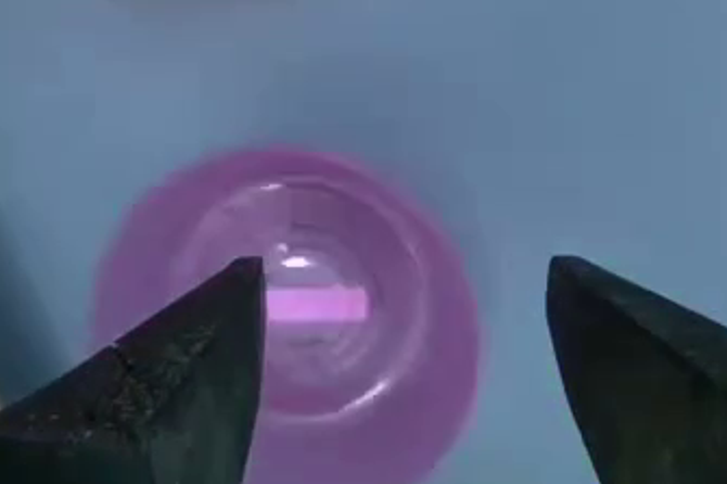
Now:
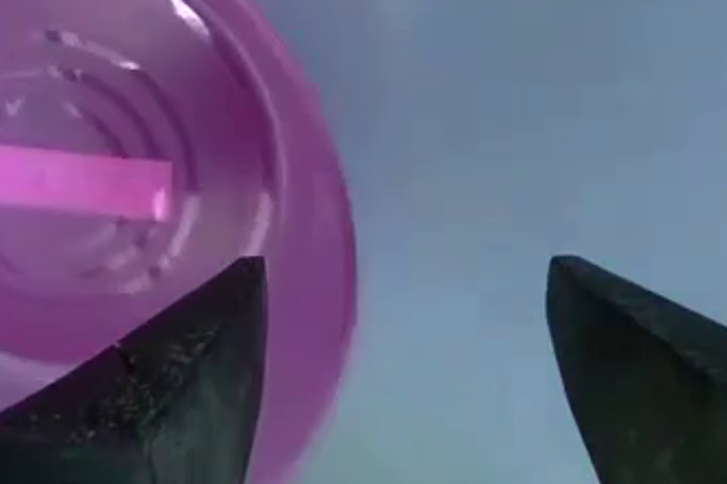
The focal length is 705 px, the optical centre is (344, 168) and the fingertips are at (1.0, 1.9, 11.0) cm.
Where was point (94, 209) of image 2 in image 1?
[324, 319]
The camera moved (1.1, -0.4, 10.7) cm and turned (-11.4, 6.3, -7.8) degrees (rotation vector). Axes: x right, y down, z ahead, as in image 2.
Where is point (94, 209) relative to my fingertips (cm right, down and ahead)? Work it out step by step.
In image 1: (324, 319)
Lens distortion: small
With the camera's turn undone = (324, 319) rotated by (11.4, -6.3, 7.8) degrees = (236, 168)
Parallax in x = 236 − 94 = 142 px
Pixels from centre = 236 − 344 = -108 px
Depth = (focal length × move right − pixels from centre × move ahead) / parallax = (705 × 1.1 − (-108) × 10.7) / 142 = (775.5 − (-1155.6)) / 142 = 1931.1 / 142 = 13.6 cm
Right of the camera = (x − centre x) × depth / focal length = (94 − 344) × 13.6 / 705 = -4.8 cm
Down from the camera = (y − centre y) × depth / focal length = (209 − 168) × 13.6 / 705 = 0.8 cm
Offset = (right, down, depth) − fingertips = (-4.8, 0.8, 13.6) − (1.0, 1.9, 11.0) = (-5.8, -1.1, 2.6) cm
Between the fingers? no
